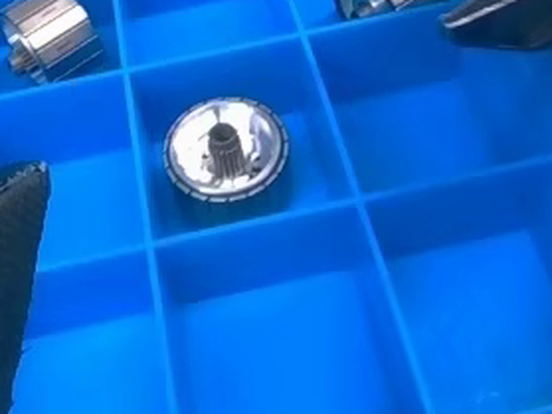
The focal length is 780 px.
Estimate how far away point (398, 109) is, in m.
0.238
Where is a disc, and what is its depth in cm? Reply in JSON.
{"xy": [224, 151], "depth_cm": 21.1}
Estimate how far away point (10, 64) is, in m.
0.245
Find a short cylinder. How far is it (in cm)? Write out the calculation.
Pixel: (52, 20)
Opposite edges: (8, 55), (88, 15)
Size in pixels = √((88 − 8)² + (55 − 15)²) = 89 px
Physical size ≈ 2.9 cm
Distance from the camera = focal length × physical size / size in pixels = 780 × 2.9 / 89 = 25.4 cm
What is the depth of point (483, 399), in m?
0.187
